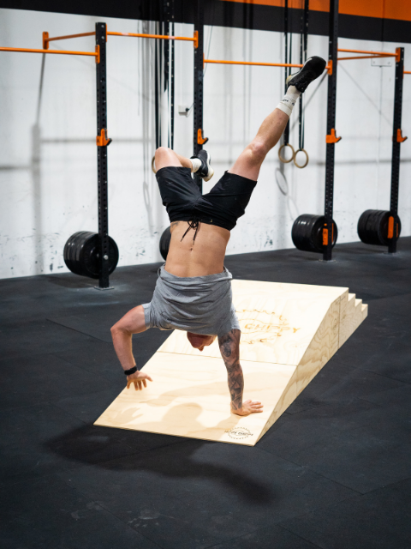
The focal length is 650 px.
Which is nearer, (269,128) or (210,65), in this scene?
(269,128)

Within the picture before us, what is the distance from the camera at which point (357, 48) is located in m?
9.75

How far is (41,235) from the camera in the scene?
7344 millimetres

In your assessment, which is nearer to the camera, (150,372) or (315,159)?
(150,372)

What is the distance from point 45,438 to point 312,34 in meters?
7.68

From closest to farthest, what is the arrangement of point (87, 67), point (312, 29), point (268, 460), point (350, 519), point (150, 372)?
point (350, 519) → point (268, 460) → point (150, 372) → point (87, 67) → point (312, 29)

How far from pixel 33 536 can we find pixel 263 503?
867 mm

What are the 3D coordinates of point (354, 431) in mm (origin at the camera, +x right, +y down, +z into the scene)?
(745, 779, 3252)

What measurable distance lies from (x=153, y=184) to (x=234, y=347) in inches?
206

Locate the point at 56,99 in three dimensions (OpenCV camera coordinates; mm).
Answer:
(-1655, -1931, 7227)

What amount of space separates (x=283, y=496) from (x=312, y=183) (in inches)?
290

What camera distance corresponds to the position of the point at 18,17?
6867 mm

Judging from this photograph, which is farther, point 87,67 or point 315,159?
point 315,159

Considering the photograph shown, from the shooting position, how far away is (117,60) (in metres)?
7.62

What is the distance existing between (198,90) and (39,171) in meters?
1.96

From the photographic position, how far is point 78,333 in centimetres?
500

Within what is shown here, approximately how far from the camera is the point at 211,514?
8.05ft

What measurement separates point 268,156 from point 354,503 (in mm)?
6963

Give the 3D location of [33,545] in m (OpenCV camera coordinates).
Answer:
(-0.59, 0.93, 2.23)

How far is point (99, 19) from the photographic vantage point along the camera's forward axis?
7441 millimetres

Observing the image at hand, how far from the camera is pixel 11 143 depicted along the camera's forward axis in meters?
6.98

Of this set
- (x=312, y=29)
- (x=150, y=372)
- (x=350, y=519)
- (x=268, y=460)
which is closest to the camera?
(x=350, y=519)

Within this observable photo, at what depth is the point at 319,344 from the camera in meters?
4.08
